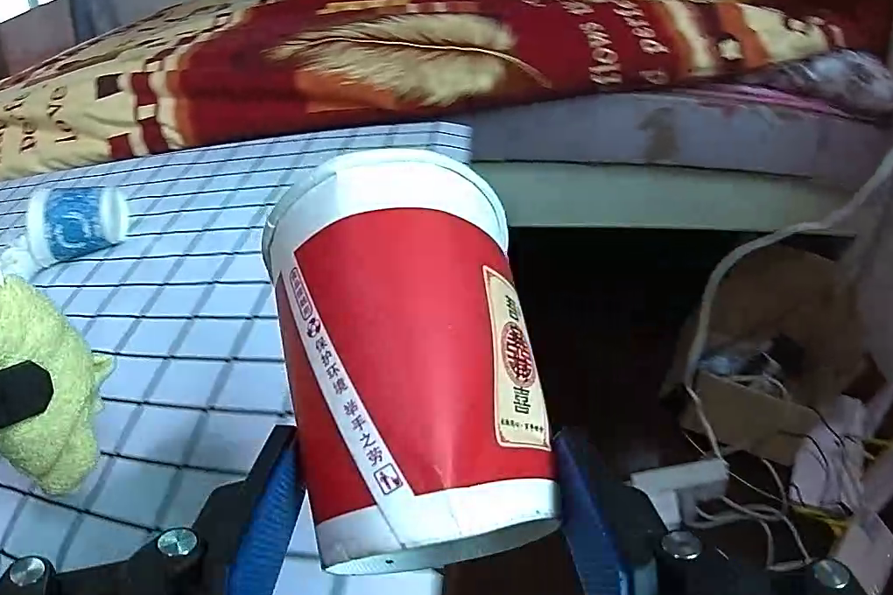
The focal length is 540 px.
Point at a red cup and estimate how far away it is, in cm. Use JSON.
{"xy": [408, 353], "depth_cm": 9.4}
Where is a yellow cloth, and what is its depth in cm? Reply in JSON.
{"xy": [4, 325], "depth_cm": 13.5}
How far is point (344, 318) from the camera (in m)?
0.10
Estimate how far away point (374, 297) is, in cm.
9.9
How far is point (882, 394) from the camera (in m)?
0.64
